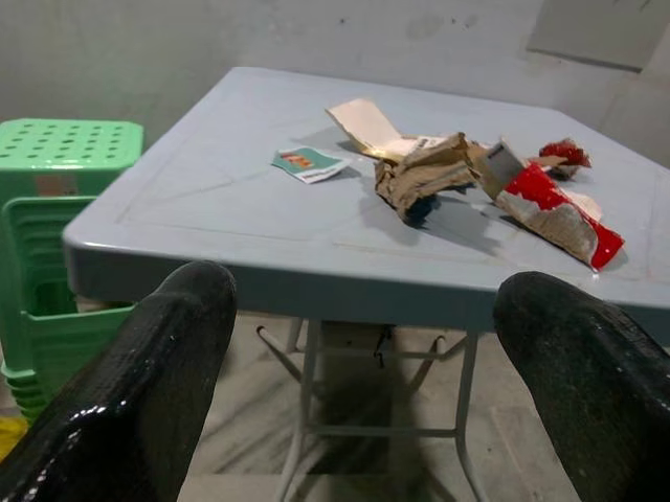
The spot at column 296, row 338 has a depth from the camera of 1185 mm.
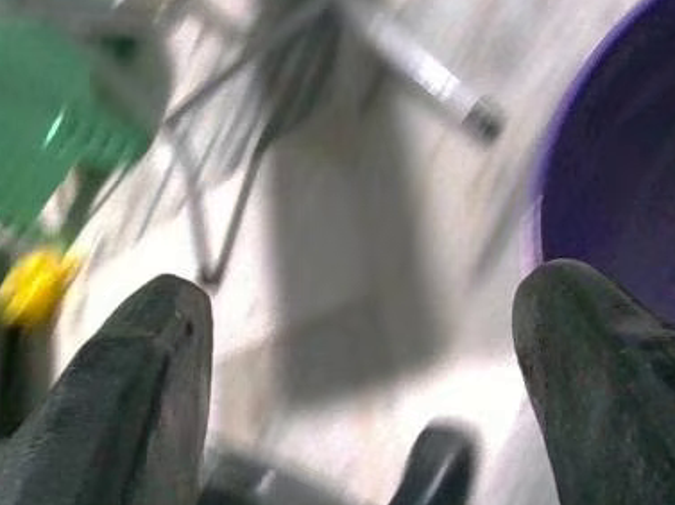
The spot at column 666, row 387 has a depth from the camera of 68 mm.
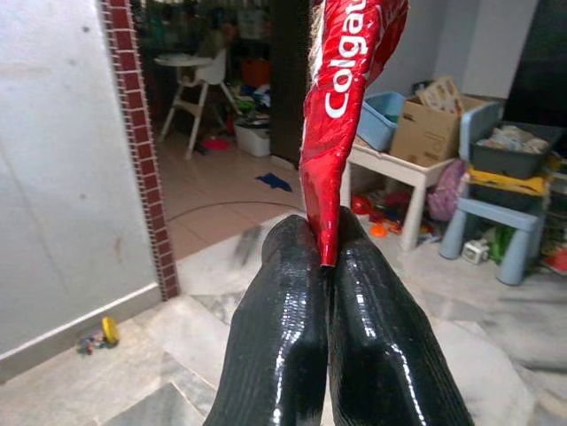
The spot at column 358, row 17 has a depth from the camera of 94 mm.
